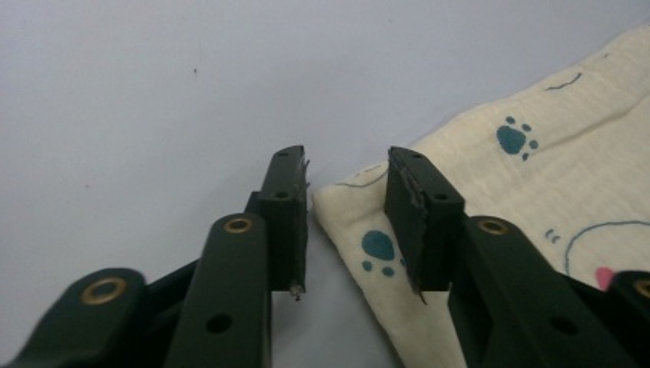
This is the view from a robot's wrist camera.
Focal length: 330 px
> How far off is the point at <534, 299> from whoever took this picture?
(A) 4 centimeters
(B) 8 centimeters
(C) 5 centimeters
C
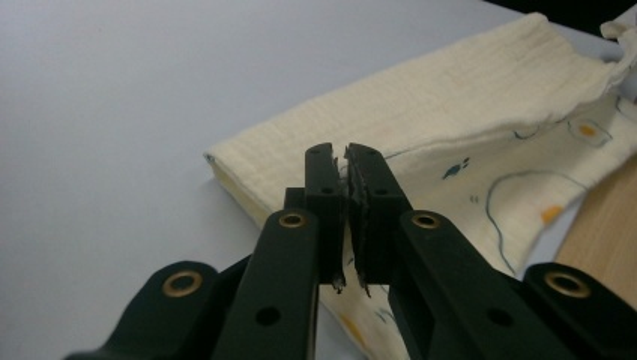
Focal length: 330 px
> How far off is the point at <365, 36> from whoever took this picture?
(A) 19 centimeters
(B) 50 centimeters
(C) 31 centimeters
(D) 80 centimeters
C
